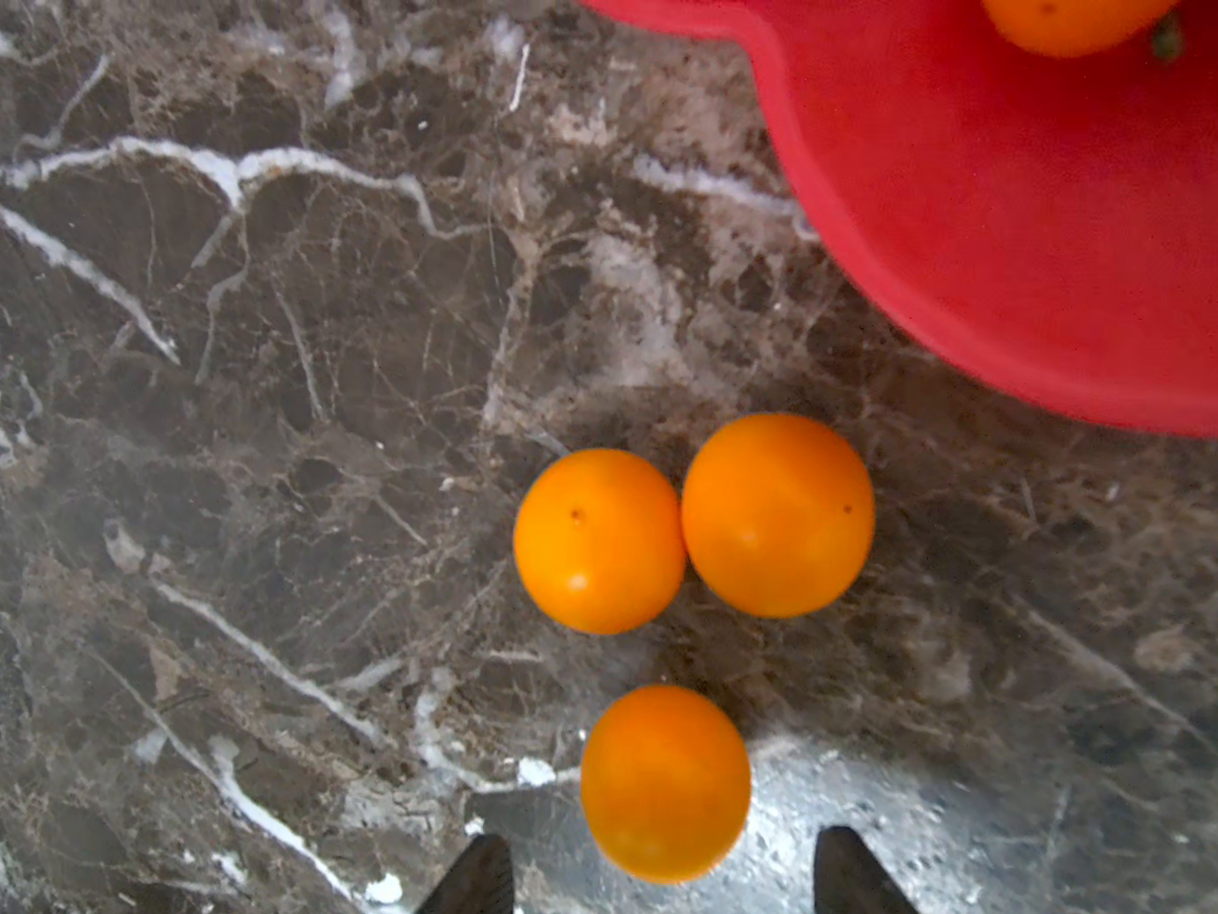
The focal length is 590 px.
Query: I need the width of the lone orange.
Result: 3.2 cm
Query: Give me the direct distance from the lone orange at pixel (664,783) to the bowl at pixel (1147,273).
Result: 9.5 cm
